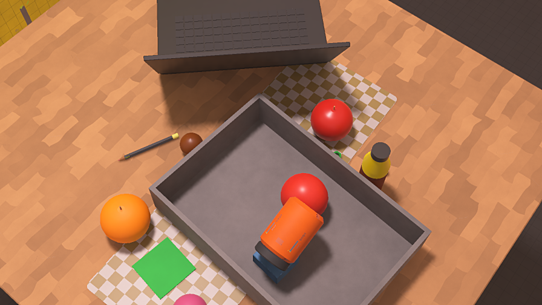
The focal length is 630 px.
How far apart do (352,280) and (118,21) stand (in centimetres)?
70.2

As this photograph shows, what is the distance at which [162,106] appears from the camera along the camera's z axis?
1186 mm

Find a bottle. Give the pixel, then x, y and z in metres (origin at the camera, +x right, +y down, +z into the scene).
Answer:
[376,164], at (0.169, 0.019, 1.002)

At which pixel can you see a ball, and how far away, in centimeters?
[189,142], 110.2 centimeters

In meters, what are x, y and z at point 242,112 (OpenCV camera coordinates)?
(-0.049, -0.070, 1.093)

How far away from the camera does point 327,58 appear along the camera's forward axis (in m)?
1.174

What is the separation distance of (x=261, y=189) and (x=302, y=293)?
0.196 metres

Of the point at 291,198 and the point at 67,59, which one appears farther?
the point at 67,59

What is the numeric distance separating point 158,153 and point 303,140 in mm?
266

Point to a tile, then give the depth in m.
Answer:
(163,267), 1.030 m

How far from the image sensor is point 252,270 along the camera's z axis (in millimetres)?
1030

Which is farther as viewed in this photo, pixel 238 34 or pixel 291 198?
pixel 238 34

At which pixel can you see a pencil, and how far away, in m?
[149, 146], 1.133 m

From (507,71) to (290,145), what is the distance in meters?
0.467

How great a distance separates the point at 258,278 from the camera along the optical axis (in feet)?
3.359

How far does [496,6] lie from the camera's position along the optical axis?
2453 millimetres

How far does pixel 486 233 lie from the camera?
1073mm

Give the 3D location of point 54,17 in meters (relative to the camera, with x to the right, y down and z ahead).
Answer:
(-0.445, -0.276, 1.284)

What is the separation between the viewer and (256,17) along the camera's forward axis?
4.187ft

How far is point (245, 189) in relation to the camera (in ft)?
3.610
